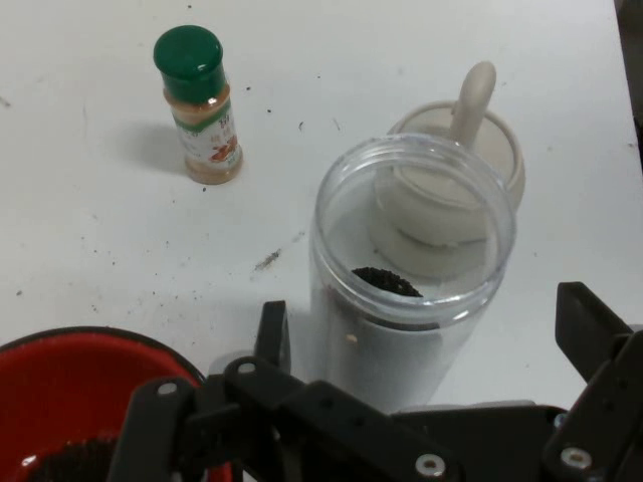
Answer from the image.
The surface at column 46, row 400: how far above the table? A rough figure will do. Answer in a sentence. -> Its height is 0.03 m.
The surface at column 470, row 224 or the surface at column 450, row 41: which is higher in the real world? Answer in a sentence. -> The surface at column 470, row 224 is higher.
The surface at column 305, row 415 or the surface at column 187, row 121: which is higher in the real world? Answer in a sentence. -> It's the surface at column 305, row 415.
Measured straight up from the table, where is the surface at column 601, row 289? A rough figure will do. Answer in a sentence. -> It's 0.00 m up.
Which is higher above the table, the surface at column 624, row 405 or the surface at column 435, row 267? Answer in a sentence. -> It's the surface at column 624, row 405.
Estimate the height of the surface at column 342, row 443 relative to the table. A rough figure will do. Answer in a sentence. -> Its height is 0.23 m.
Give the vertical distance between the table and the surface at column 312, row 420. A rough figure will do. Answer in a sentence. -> Its height is 0.22 m.
